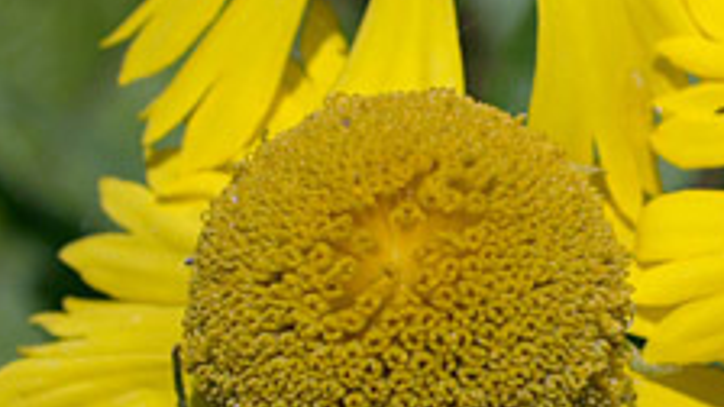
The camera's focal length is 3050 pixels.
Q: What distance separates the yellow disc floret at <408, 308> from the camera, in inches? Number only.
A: 4.1
